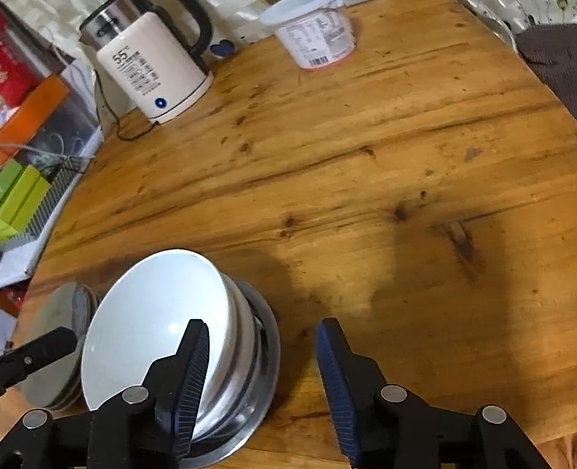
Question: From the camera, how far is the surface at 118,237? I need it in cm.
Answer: It's about 40.0 cm away.

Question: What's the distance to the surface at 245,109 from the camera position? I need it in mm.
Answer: 430 mm or so.

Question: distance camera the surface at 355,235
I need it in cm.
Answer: It's about 24.1 cm away.

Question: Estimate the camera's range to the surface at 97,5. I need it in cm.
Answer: Looks like 51.5 cm.

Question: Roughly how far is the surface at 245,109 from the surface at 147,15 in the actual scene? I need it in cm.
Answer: Roughly 24.8 cm.

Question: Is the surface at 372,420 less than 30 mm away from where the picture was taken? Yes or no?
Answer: no

